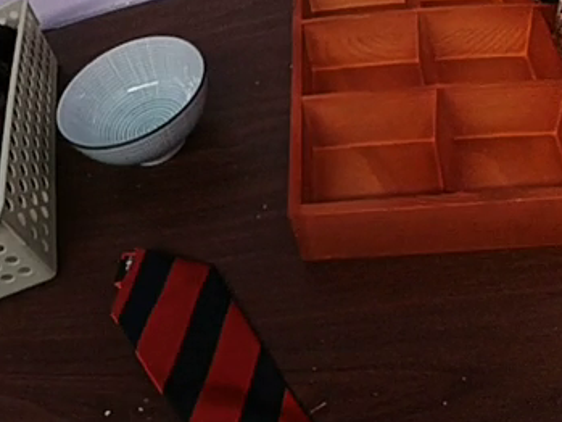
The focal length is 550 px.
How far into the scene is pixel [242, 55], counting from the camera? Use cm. 45.0 centimetres
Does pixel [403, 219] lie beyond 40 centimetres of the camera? no
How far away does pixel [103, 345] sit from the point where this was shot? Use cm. 31.7 centimetres
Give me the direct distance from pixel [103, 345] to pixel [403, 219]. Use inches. 7.6 inches
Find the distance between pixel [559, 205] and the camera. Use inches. 10.4 inches
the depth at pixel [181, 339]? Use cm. 30.1 centimetres
